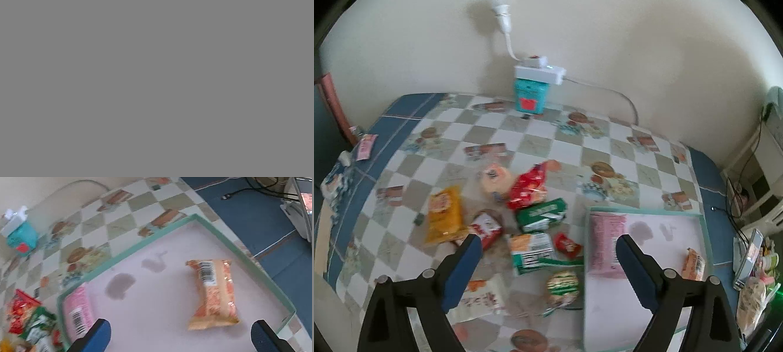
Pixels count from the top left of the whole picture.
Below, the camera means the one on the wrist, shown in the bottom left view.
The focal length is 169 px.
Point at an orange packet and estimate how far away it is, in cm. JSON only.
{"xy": [214, 294], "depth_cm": 19.7}
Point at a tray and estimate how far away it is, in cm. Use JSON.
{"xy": [273, 286], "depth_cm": 20.8}
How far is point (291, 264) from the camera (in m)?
0.247
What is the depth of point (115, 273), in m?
0.275
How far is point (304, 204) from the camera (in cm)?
24.0
